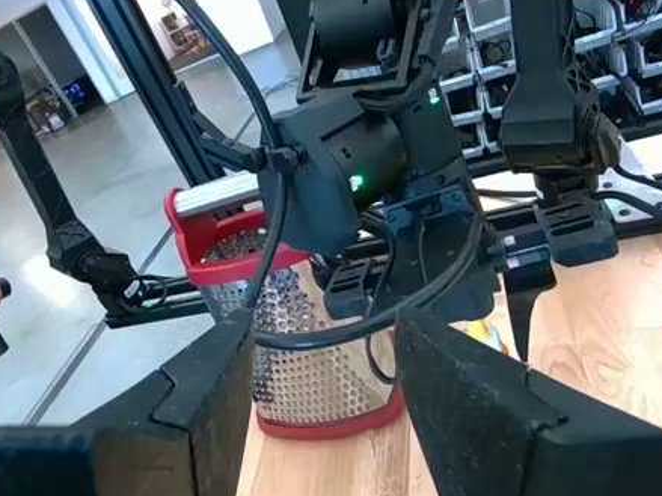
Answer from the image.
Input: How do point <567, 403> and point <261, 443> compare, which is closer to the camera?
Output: Point <567, 403>.
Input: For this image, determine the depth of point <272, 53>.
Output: 475.1 centimeters.
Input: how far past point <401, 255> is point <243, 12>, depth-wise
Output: 439.9 centimeters.
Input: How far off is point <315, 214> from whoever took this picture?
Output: 24.8 centimeters.
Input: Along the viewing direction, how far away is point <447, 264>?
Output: 26.6 centimeters.
